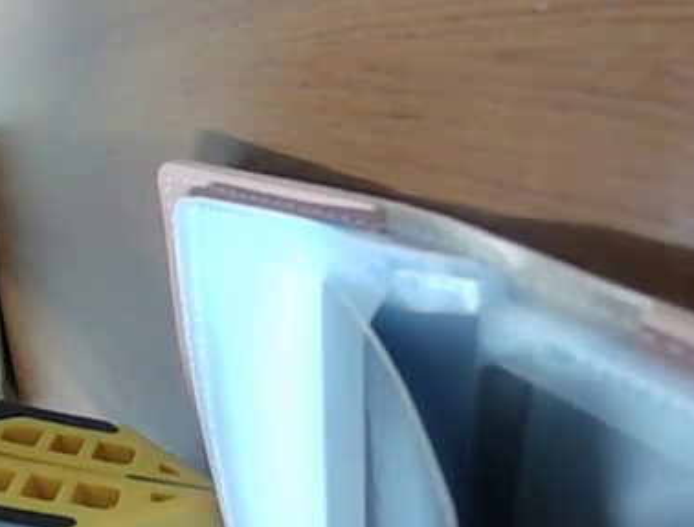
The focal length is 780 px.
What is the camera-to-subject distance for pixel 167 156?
153mm

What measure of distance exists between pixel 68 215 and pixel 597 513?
198mm

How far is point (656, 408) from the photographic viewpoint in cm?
6.3

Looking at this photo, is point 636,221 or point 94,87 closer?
point 636,221

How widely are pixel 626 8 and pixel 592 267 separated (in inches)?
0.99

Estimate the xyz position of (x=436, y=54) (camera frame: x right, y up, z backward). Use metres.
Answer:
(0.009, 0.023, -0.084)

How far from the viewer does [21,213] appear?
295 mm

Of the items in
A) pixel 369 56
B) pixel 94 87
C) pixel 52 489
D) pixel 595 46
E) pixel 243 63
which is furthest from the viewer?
pixel 94 87

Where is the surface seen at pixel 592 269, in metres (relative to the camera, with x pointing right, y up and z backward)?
(0.023, 0.000, -0.072)

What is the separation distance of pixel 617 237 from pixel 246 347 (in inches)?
2.62

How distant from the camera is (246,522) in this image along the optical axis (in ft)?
0.449

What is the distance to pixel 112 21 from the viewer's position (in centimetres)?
16.8

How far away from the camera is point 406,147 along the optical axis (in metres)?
0.091

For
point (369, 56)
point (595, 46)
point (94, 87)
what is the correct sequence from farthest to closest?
1. point (94, 87)
2. point (369, 56)
3. point (595, 46)

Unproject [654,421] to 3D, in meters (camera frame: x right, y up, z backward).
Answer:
(0.027, -0.014, -0.063)

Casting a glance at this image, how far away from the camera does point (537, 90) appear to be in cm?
7.3

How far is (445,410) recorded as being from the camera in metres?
0.084

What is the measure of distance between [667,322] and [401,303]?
0.031 meters

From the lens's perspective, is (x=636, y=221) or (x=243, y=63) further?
(x=243, y=63)

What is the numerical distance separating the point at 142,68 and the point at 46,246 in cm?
13.1

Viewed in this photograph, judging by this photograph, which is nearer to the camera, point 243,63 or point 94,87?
point 243,63

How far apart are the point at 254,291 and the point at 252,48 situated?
0.038 m

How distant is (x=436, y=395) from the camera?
0.084 meters
